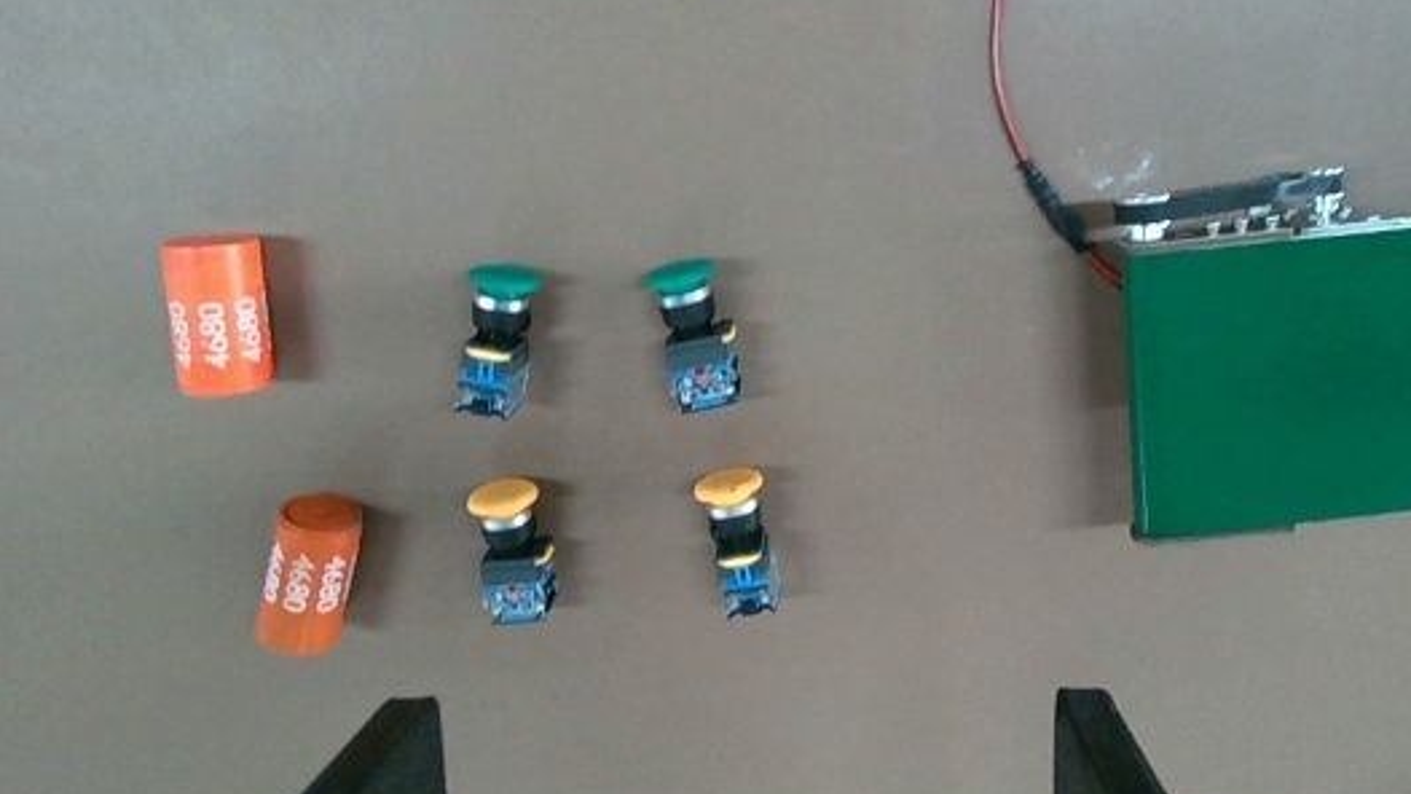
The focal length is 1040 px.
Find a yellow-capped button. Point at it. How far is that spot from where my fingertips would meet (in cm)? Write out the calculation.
Where the fingertips would meet: pixel (756, 718), depth ≈ 16.4 cm
Yellow-capped button: pixel (505, 500), depth ≈ 58.1 cm
Ahead = object depth - fingertip depth = 58.1 - 16.4 = 41.7 cm
Right of the fingertips ≈ -16.6 cm
Down from the fingertips ≈ 3.6 cm
Straight-line distance = sqrt(ahead^2 + right^2 + down^2) = sqrt(41.7^2 + (-16.6)^2 + 3.6^2) = 45.0 cm
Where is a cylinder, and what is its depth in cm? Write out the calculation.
Pixel: (213, 274)
Opposite edges: (210, 237), (226, 395)
Apparent span = sqrt((226 - 210)^2 + (395 - 237)^2) = 159 px
True span ≈ 8.4 cm
Depth = focal length * true span / apparent span = 1040 * 8.4 / 159 = 54.9 cm
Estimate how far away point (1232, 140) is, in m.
0.557
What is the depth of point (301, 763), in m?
0.649
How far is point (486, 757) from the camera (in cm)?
64.8
